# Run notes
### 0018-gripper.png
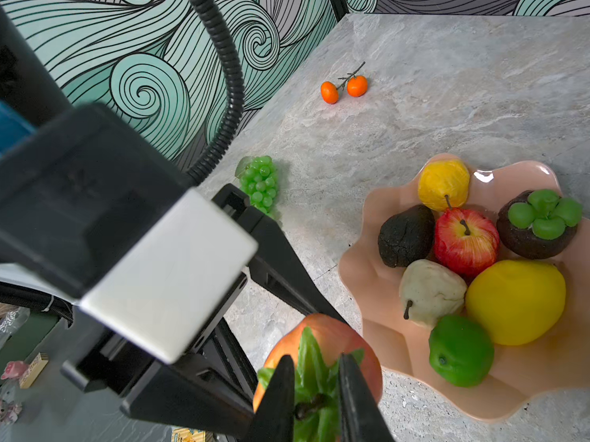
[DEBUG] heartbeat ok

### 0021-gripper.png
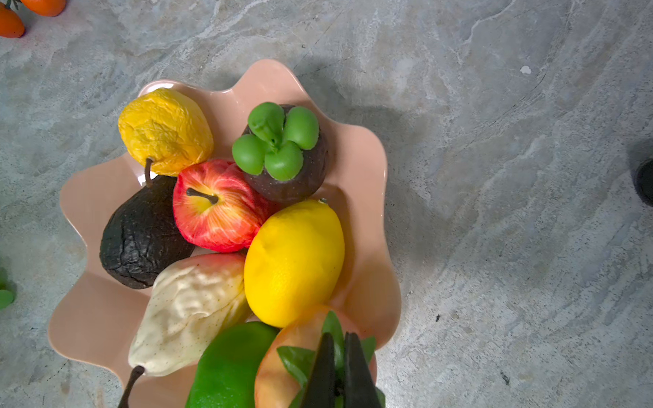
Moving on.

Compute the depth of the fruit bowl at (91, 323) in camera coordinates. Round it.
19cm.
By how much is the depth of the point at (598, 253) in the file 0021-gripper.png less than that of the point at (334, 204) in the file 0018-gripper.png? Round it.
27cm.
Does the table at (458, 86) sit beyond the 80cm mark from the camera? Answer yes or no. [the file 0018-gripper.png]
No.
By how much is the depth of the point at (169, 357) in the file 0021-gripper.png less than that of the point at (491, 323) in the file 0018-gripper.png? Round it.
9cm.
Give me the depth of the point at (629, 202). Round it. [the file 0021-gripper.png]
18cm.
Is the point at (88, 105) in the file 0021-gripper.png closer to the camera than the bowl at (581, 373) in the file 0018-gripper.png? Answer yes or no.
No.
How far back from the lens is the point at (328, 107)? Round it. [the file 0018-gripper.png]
57cm.
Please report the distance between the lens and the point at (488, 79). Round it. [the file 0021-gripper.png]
21cm.
